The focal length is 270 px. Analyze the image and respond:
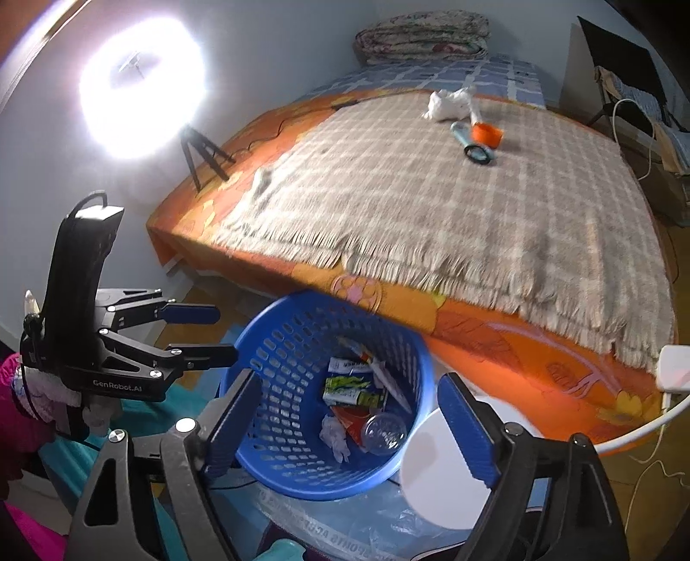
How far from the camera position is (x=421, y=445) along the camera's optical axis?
154 millimetres

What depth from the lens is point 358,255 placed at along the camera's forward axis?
10.61 inches

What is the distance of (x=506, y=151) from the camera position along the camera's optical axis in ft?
0.962

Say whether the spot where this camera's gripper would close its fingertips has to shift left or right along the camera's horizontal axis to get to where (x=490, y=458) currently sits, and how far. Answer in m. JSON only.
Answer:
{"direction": "right", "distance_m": 0.044}

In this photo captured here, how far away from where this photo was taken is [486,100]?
38.3 cm

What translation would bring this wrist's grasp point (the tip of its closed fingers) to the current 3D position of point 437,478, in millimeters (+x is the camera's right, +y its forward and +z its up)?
(59, 9, -80)

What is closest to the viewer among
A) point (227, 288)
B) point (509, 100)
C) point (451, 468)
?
point (451, 468)

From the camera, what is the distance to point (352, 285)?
0.253 metres

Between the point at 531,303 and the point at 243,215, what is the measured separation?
394mm

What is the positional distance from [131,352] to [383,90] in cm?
81.5

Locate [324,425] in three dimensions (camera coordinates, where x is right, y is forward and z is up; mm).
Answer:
(-40, 447, -229)

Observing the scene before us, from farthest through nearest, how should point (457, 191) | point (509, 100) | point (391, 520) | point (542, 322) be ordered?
point (509, 100) → point (391, 520) → point (457, 191) → point (542, 322)

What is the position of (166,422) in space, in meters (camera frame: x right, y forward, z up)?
(-0.289, 0.320, -0.196)

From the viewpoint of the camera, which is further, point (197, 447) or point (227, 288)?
point (227, 288)

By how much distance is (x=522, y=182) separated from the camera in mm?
255

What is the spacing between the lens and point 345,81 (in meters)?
0.875

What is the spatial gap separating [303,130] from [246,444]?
62.1cm

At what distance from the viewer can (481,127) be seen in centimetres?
30.0

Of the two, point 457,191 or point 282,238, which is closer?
point 457,191

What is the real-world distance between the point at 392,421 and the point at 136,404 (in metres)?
0.375

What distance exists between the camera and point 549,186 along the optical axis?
9.52 inches

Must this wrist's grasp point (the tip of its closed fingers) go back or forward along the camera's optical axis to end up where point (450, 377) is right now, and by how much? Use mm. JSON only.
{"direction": "back", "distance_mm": 25}

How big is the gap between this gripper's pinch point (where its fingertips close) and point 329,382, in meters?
0.328

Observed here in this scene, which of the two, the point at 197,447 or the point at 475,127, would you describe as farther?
the point at 475,127

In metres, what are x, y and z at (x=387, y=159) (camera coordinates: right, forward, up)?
(0.059, 0.342, 0.203)

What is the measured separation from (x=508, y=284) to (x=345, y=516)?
17.88 inches

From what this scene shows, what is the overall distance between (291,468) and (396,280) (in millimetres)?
259
